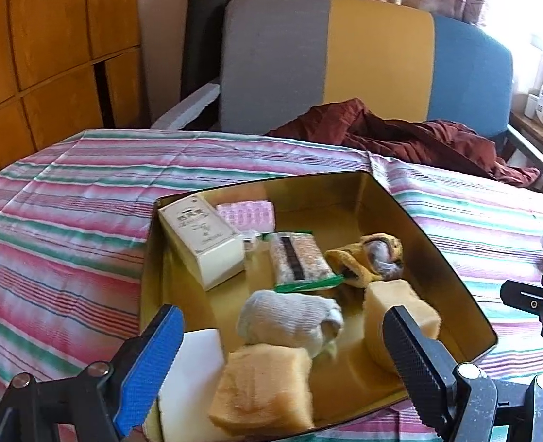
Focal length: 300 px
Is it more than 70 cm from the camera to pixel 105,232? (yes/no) No.
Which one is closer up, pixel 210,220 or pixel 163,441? pixel 163,441
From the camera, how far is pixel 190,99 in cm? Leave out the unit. 86.2
